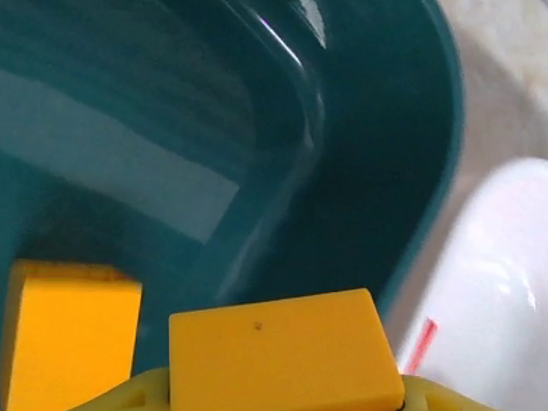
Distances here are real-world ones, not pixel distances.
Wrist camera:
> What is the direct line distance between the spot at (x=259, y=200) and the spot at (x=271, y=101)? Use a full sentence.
Going straight from the spot at (x=259, y=200) to the spot at (x=271, y=101) covers 3.8 centimeters.
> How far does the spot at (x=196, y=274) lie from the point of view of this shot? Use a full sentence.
The spot at (x=196, y=274) is at a depth of 20.1 centimeters.
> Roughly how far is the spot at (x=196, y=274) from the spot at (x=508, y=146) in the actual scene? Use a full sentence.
In the real scene, the spot at (x=196, y=274) and the spot at (x=508, y=146) are separated by 18.8 centimeters, point to point.
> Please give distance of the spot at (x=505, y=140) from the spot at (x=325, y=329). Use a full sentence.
The spot at (x=505, y=140) and the spot at (x=325, y=329) are 24.8 centimeters apart.
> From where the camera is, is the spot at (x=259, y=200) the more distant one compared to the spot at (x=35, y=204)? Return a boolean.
true
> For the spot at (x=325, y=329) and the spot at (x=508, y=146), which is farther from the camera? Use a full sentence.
In this photo, of the spot at (x=325, y=329) and the spot at (x=508, y=146), the more distant one is the spot at (x=508, y=146).
